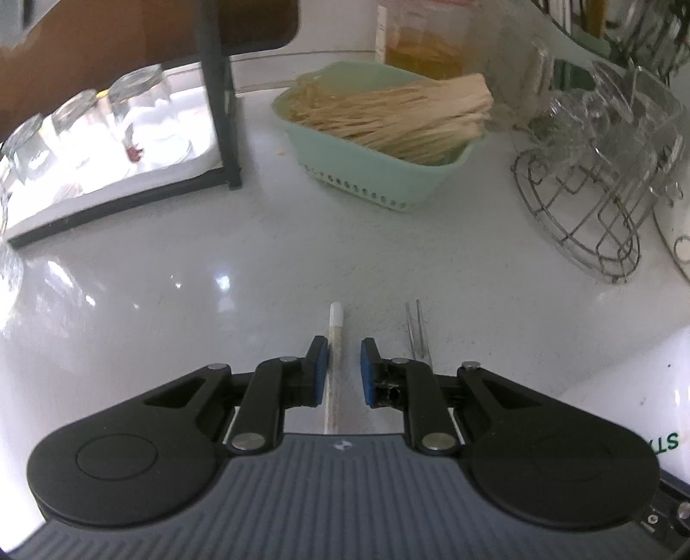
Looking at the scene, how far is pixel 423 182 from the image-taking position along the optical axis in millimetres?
184

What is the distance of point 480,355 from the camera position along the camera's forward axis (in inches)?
7.15

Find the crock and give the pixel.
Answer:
(638, 388)

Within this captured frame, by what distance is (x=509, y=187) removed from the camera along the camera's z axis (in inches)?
10.45

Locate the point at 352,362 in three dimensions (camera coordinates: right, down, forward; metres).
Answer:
(0.005, 0.051, 0.177)

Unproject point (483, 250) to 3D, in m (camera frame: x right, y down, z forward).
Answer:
(0.103, -0.016, 0.225)

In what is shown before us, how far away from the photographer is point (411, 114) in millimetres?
195

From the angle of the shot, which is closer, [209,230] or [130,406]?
[130,406]

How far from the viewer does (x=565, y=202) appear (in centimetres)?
26.2

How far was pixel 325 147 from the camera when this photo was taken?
19.1 cm

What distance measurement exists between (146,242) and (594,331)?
0.350 m

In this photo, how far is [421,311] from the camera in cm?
19.6

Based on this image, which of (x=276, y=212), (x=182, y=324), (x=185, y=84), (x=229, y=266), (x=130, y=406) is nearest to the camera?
(x=130, y=406)

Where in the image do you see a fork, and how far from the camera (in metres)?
(421,343), 0.185 metres

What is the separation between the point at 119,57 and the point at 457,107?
278 millimetres

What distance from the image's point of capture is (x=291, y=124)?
0.185 metres

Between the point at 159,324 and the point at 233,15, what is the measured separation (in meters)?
0.244

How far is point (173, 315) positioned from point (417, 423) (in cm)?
17.2

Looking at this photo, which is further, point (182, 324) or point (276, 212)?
point (276, 212)
